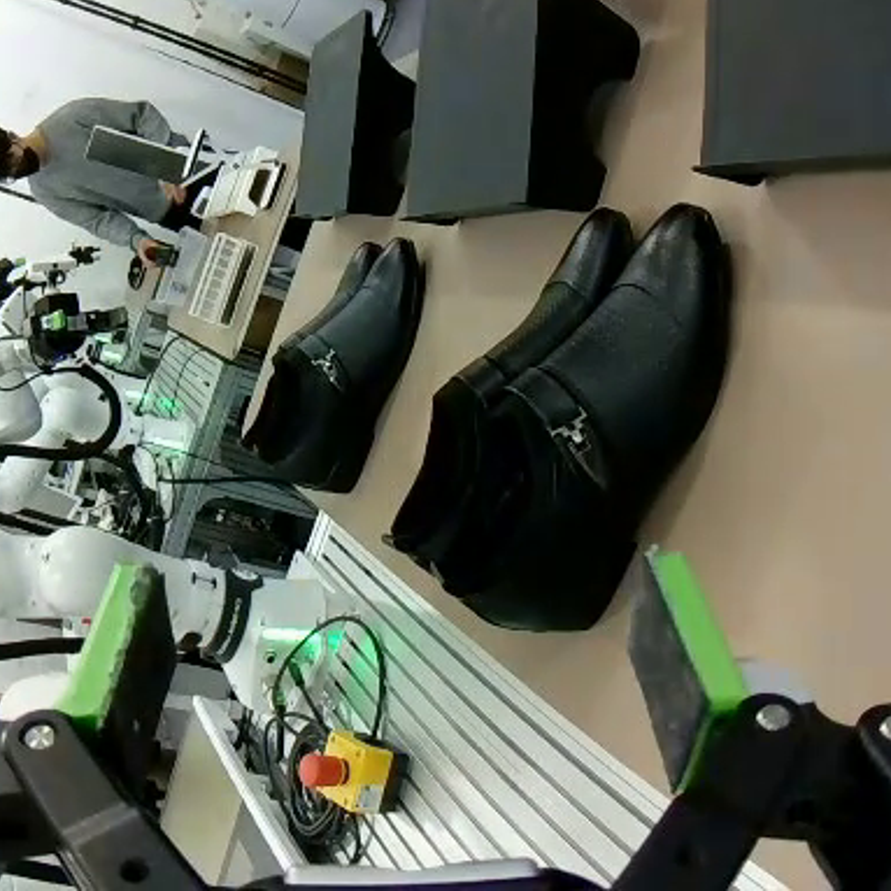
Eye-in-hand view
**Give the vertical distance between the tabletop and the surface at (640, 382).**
1.8 in

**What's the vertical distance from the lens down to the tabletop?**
14.0 in

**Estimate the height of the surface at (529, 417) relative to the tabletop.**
3.6 in

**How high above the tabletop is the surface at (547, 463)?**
3.2 in

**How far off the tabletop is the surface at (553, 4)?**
3.5 in

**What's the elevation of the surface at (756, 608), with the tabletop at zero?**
0.0 in

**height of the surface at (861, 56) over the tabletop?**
2.8 in

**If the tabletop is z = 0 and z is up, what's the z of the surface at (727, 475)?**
0.0 in

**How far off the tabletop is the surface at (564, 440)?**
3.0 in

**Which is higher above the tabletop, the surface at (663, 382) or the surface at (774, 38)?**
the surface at (774, 38)

